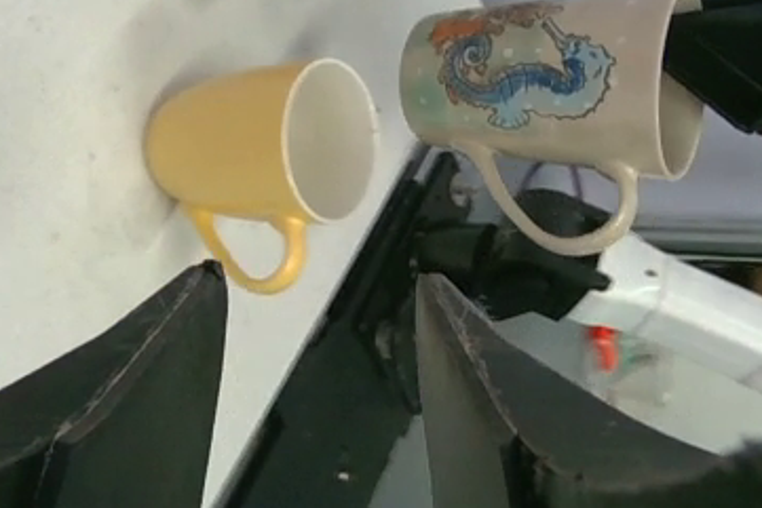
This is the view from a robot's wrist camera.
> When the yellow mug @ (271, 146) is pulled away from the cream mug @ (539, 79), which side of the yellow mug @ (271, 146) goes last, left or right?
Right.
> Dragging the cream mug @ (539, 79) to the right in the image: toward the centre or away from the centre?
Away from the centre.
